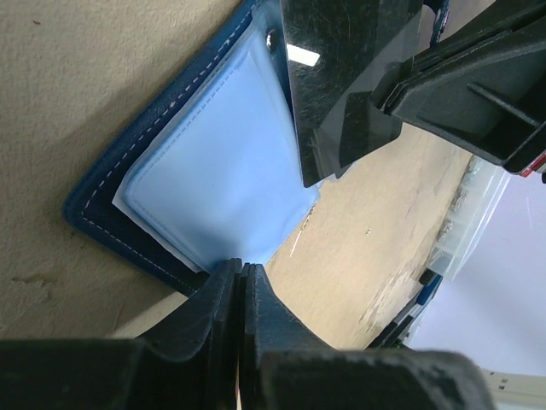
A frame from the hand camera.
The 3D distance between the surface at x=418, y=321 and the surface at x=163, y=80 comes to 0.837 metres.
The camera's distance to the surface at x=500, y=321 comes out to 0.779 metres.
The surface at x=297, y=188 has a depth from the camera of 0.158 metres.
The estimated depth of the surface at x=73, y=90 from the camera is 0.081 metres.
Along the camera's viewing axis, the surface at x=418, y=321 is 0.803 metres out.
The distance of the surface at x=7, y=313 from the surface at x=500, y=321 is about 0.907 metres.
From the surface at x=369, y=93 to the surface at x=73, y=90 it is 0.110 metres.
